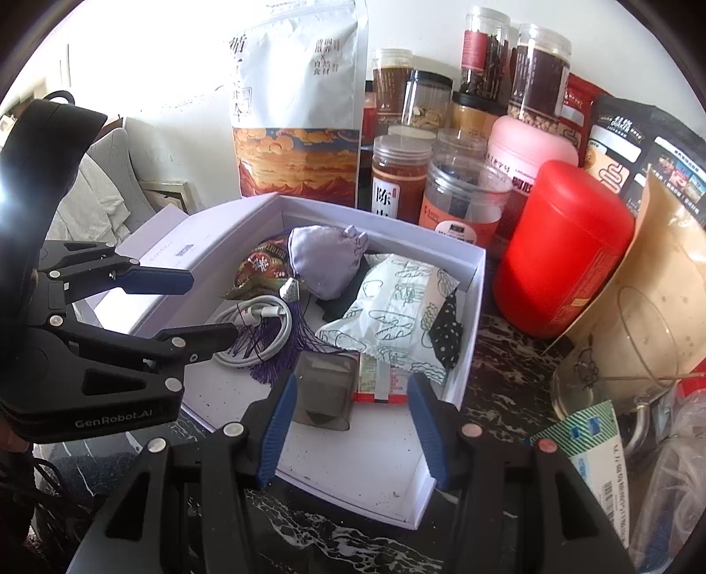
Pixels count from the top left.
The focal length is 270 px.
In this picture, how far from the camera is the surface at x=426, y=229? Tell me briefly. -> Approximately 9.3 in.
closest to cam between the smoky plastic case @ x=326, y=393 and the white box @ x=459, y=397? Tell me briefly. -> The white box is closest.
Guess how far the surface at x=244, y=117 is from the lens. Tell me briefly. -> It's about 9.1 in away.
I'd like the distance from the camera to the surface at x=490, y=205. Tell me briefly. -> I'd estimate 8.1 in.
Tell me how far into the scene the surface at x=402, y=507 sits, measured from the camera. Tell me briefly. -> Somewhere near 5.5 in.
